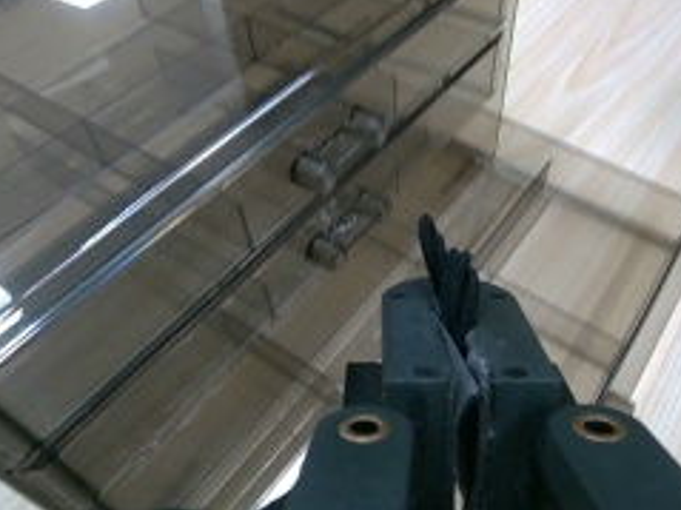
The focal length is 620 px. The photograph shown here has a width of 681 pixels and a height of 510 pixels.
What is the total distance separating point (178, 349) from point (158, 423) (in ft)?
0.079

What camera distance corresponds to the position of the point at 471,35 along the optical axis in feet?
0.762

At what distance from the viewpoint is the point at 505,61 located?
0.267 metres

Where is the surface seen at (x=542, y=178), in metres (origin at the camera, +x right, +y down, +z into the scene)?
(0.094, -0.035, 0.280)

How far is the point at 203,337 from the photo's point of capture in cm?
17.7

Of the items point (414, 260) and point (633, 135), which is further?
point (633, 135)

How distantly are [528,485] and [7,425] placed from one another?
110 mm

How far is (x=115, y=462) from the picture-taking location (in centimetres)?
16.9

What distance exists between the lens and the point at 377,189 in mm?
222

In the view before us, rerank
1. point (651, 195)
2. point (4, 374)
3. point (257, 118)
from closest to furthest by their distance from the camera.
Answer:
1. point (4, 374)
2. point (257, 118)
3. point (651, 195)

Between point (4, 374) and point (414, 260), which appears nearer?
point (4, 374)

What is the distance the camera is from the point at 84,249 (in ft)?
0.456

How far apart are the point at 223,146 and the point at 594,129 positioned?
23.0 centimetres

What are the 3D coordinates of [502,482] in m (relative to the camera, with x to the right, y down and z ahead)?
(0.021, 0.029, 0.075)

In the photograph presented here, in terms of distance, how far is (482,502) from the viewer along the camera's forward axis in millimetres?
76

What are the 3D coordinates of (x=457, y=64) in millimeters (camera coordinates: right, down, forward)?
(44, -71, 232)

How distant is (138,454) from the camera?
17.5 centimetres

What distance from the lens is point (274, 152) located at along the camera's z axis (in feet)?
0.554

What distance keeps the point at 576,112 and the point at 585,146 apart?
2.7cm

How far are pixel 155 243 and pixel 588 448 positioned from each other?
111 mm

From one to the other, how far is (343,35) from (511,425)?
0.147 m

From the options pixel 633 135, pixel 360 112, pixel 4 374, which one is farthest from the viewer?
pixel 633 135

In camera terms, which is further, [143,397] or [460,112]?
[460,112]
